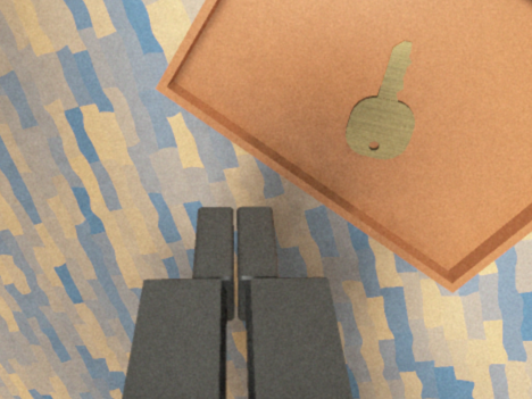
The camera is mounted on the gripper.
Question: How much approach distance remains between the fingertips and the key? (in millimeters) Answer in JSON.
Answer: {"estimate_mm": 64}

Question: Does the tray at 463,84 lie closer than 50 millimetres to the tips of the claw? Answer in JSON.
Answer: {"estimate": false}

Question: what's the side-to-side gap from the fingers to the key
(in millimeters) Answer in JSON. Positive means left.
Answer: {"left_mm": -57}

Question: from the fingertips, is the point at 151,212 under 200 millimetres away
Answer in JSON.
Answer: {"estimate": true}

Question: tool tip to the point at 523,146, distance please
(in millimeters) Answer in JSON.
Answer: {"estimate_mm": 122}

